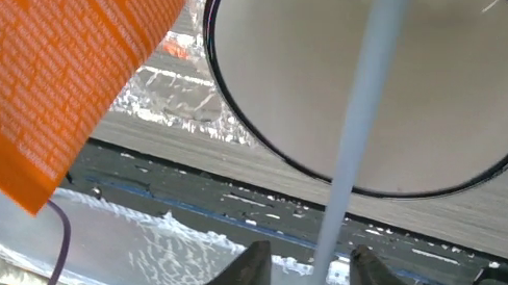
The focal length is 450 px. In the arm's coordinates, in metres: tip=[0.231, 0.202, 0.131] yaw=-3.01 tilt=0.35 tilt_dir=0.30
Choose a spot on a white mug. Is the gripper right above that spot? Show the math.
White mug: at (458, 124)
Where the gripper would land: (395, 39)
Gap right in the image ≈ 0.036 m
Gap up in the image ≈ 0.033 m (measured in the arm's xy plane; from this camera angle, the point appears below the landing spot)
Image right, in the arm's axes = (cos(yaw), sin(yaw)) = (cos(-3.01), sin(-3.01)) = (-0.991, -0.131)
Image up, in the arm's axes = (-sin(yaw), cos(yaw)) = (0.131, -0.991)
Move = gap right × image right + gap up × image up = 0.036 × (-0.991, -0.131) + 0.033 × (0.131, -0.991) = (-0.031, -0.037) m
Target = tip + move = (0.231, 0.202) + (-0.031, -0.037) = (0.200, 0.165) m
Distance to move = √((-0.031)² + (-0.037)²) = 0.048 m
Lined up (within 0.02 m)? 0.048 ≥ 0.02, so no
